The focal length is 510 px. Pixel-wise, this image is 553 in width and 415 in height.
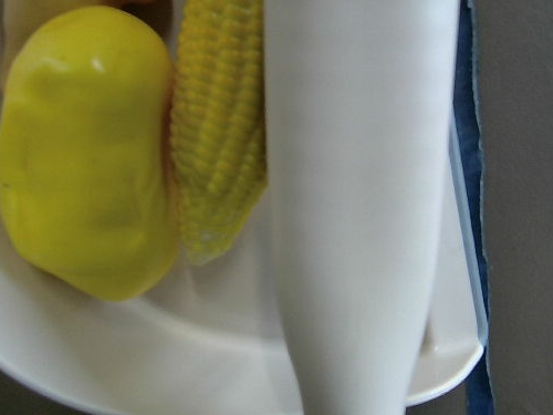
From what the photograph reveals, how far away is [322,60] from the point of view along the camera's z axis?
0.092 metres

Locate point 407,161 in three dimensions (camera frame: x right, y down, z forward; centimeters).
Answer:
(2.4, -0.9, 9.3)

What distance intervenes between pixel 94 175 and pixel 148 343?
0.254ft

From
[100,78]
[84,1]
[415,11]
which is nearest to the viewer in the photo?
[415,11]

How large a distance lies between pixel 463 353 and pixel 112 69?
0.153 meters

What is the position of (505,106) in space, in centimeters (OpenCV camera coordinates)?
(7.9, -3.5, 17.4)

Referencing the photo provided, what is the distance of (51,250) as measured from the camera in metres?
0.156

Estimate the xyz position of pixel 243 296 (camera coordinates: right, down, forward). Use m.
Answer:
(-0.013, 0.035, 0.203)

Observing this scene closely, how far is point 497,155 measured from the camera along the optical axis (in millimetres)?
177

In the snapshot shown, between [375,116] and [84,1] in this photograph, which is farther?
[84,1]

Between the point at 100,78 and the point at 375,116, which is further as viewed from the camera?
the point at 100,78

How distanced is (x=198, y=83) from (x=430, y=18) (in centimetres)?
7.2

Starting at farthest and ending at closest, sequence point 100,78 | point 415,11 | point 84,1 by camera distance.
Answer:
1. point 84,1
2. point 100,78
3. point 415,11

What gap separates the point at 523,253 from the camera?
17.8cm

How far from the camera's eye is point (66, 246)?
15.4cm

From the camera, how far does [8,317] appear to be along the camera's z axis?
163mm

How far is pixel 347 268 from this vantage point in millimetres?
95

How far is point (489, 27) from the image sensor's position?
0.564ft

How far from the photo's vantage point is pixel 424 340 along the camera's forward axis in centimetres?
18.8

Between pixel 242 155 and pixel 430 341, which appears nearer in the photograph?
pixel 242 155

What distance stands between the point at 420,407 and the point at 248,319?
7.6 cm

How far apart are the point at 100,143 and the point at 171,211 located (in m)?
0.029
